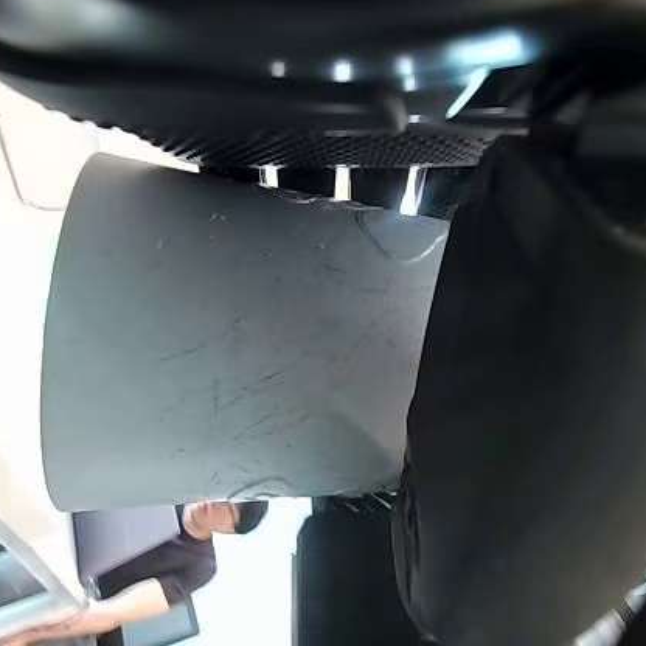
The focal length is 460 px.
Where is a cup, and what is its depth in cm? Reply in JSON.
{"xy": [218, 342], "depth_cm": 8.1}
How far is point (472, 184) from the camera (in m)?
0.057
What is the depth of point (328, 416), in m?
0.084
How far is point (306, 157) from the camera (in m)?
0.077
